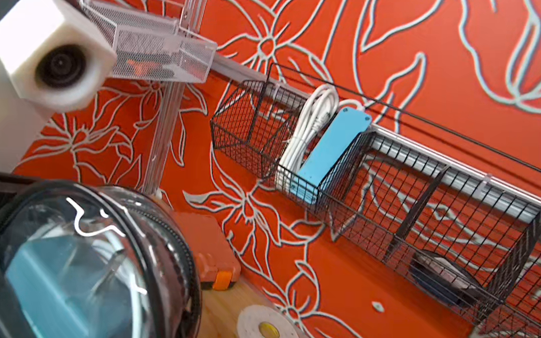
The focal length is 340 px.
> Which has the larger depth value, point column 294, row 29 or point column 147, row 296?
Point column 294, row 29.
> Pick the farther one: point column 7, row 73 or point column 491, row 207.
Point column 491, row 207.
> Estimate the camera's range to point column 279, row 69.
721 mm.
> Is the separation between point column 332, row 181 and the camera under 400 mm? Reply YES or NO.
NO.
